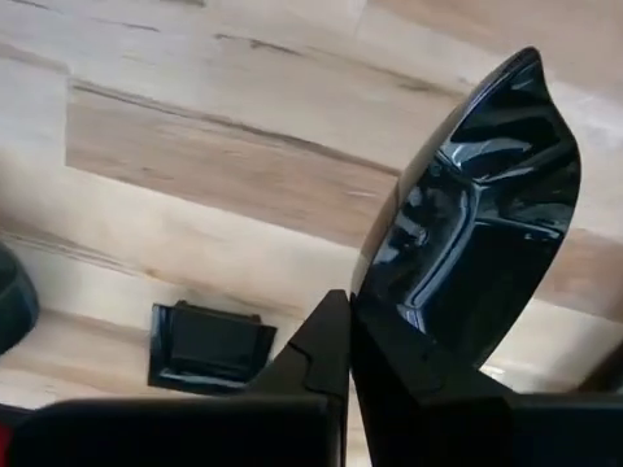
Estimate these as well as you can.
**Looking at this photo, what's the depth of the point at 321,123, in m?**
I'd say 0.175 metres.

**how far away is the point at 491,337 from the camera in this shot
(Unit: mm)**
Its depth is about 138 millimetres.

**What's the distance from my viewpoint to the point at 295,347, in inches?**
2.9 inches or so.

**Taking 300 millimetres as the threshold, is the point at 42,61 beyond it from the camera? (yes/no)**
No

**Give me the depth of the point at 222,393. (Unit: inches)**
Approximately 9.7 inches.

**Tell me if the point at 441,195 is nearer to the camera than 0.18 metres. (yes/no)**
Yes

